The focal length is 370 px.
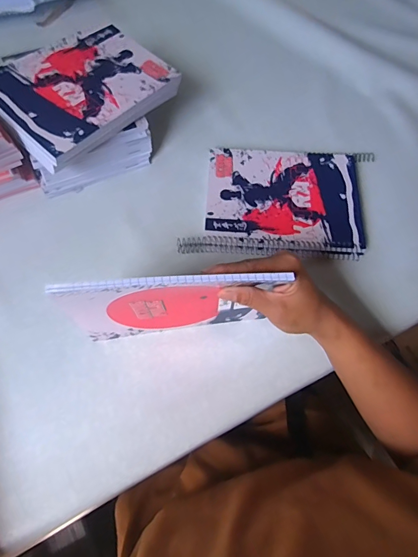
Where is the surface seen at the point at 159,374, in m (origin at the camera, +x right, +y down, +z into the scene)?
(-0.054, 0.104, 0.408)

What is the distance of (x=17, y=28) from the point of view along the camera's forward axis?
0.62m

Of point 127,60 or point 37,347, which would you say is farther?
point 127,60

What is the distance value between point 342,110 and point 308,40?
0.472ft

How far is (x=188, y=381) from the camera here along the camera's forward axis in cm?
40.5

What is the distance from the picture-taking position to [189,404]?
15.57 inches

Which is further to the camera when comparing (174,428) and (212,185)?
(212,185)

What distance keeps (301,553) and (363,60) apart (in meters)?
0.65

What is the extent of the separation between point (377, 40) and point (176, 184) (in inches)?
18.48

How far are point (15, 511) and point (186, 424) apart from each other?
177mm

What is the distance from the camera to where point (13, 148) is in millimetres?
438

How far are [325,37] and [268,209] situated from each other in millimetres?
345

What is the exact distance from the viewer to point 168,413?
1.283 feet

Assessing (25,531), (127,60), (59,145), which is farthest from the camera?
(127,60)

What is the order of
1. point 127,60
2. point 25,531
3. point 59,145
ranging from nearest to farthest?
point 25,531 < point 59,145 < point 127,60

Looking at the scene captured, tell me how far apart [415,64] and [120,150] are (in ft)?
1.65

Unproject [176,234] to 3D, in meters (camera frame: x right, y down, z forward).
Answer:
(-0.041, -0.055, 0.467)

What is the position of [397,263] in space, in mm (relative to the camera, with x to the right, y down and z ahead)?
(236, -18, 469)

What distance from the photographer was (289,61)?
58.9 centimetres

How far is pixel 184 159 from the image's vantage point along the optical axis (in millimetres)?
514

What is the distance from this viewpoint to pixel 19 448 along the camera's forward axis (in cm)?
37.6

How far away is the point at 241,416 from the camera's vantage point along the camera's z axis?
1.288 ft
